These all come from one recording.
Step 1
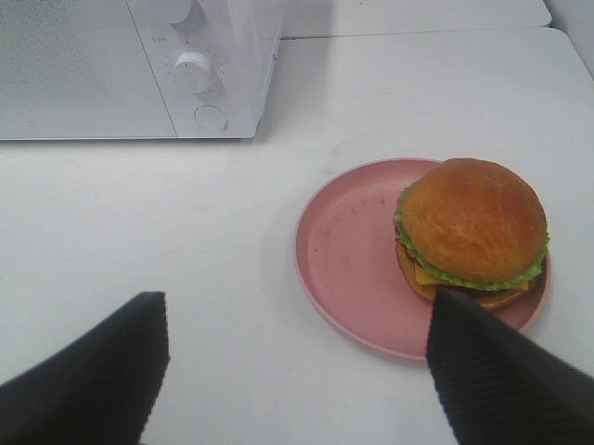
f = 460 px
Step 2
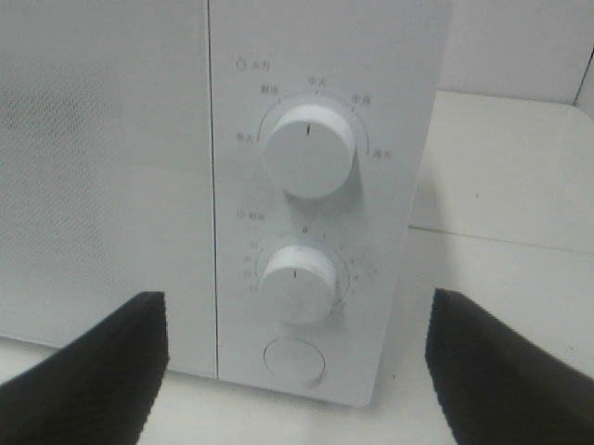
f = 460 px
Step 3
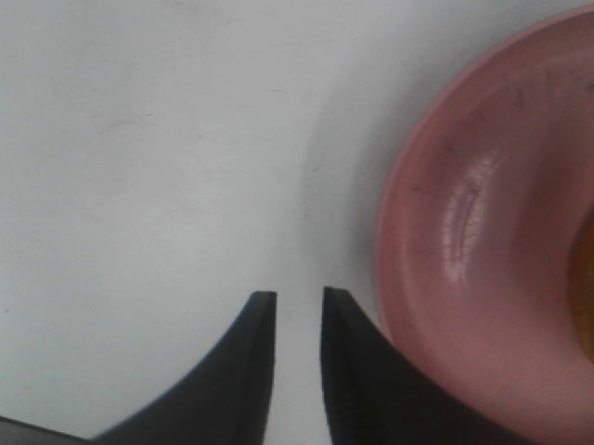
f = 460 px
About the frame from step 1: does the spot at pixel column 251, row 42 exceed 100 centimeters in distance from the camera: nope
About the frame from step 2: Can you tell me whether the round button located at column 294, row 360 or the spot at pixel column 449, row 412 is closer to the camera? Of the round button located at column 294, row 360 and the spot at pixel column 449, row 412, nearest the camera position is the spot at pixel column 449, row 412.
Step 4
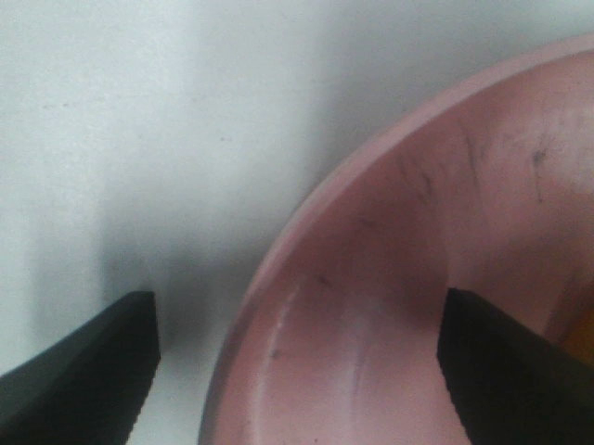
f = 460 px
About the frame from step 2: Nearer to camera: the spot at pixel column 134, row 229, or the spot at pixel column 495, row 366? Comparing the spot at pixel column 134, row 229 with the spot at pixel column 495, row 366, the nearer to the camera is the spot at pixel column 495, row 366.
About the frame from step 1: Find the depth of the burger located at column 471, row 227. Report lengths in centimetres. Judging by eye, the burger located at column 471, row 227 is 32.0 centimeters from the camera.
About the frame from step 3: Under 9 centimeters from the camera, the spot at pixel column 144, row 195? nope
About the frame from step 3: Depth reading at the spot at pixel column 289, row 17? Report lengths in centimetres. Measured from the camera, the spot at pixel column 289, row 17 is 22.1 centimeters away.
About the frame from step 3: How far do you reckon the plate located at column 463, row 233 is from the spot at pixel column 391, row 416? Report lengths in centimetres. Measured in 3D, the distance from the plate located at column 463, row 233 to the spot at pixel column 391, row 416 is 17.3 centimeters.
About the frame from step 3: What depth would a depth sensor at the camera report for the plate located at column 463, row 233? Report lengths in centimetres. The camera sees the plate located at column 463, row 233 at a depth of 22.5 centimeters.
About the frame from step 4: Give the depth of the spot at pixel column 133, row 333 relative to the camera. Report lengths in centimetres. Along the camera's viewing axis, the spot at pixel column 133, row 333 is 10.4 centimeters out.
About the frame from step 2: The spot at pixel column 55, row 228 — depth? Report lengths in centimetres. Along the camera's viewing axis, the spot at pixel column 55, row 228 is 25.8 centimeters out.
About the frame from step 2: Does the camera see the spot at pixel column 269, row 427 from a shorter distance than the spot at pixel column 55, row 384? nope
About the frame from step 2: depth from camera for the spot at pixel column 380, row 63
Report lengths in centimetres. The camera sees the spot at pixel column 380, row 63 at a depth of 18.4 centimeters.
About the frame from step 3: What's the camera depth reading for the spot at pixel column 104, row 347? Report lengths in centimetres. The photo places the spot at pixel column 104, row 347 at a depth of 24.2 centimeters.
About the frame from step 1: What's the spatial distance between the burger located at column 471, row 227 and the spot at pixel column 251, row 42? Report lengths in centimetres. The direct distance between the burger located at column 471, row 227 and the spot at pixel column 251, row 42 works out to 31.2 centimeters.
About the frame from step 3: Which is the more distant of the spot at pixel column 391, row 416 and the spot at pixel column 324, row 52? Looking at the spot at pixel column 391, row 416 and the spot at pixel column 324, row 52, the one further back is the spot at pixel column 324, row 52.
